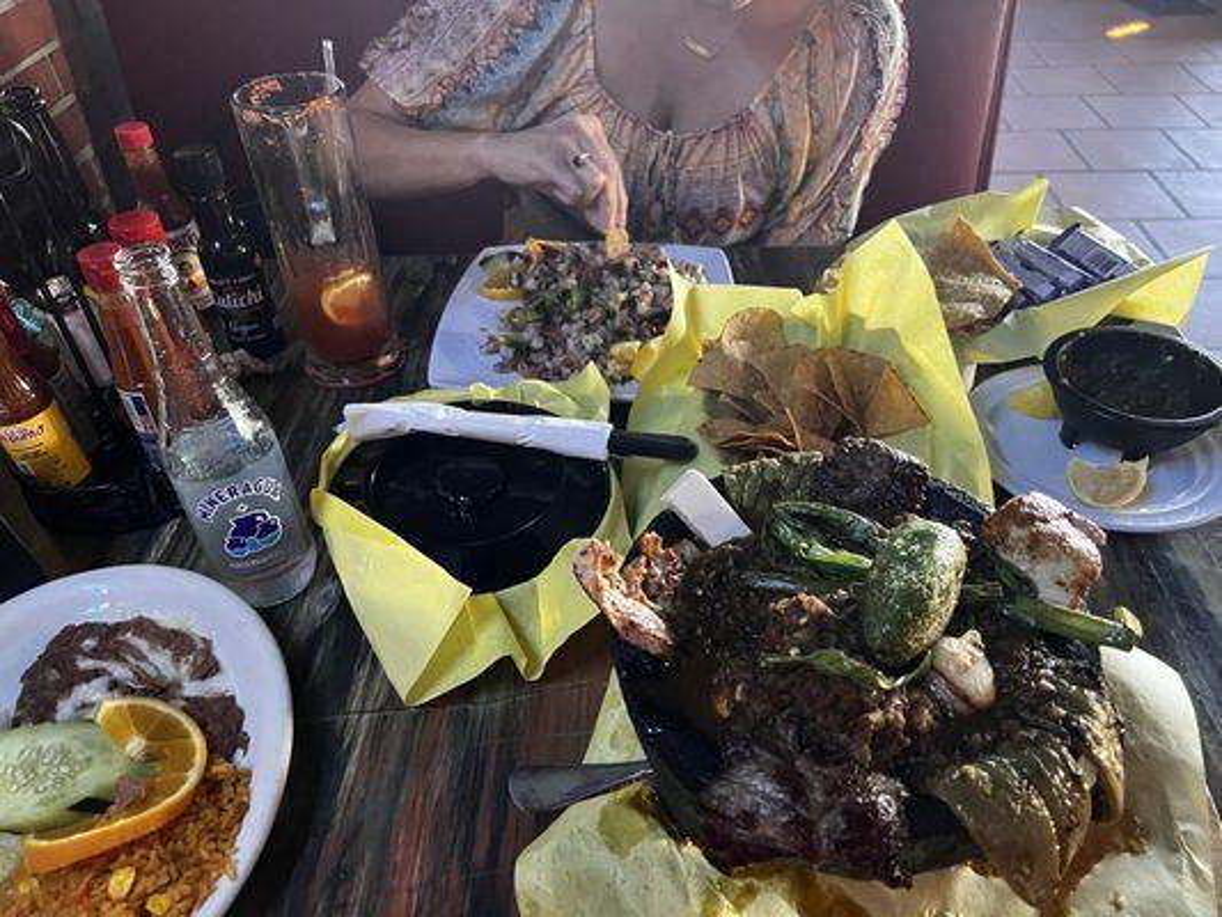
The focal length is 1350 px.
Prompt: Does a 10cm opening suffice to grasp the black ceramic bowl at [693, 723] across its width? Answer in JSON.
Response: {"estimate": false}

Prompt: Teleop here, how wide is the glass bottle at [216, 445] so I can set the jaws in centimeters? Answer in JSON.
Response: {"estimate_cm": 6.0}

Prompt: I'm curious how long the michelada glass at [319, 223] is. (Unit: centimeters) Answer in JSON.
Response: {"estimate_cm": 21.2}

